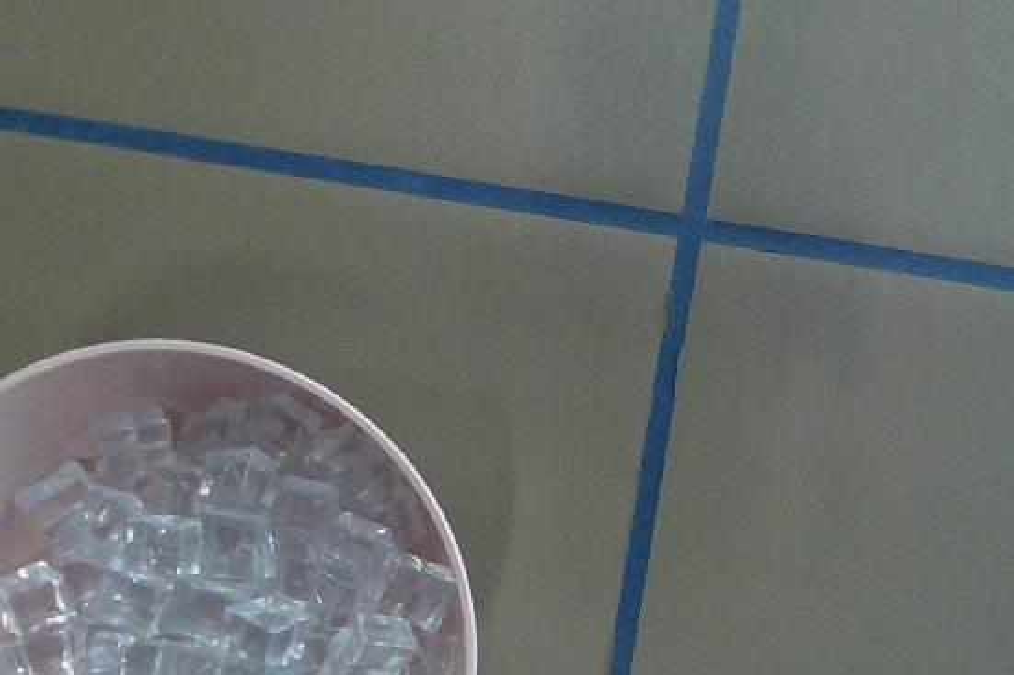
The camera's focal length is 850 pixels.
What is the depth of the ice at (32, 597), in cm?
32.9
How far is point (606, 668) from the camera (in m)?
0.368
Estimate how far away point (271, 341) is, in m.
0.365
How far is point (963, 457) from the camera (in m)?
0.370
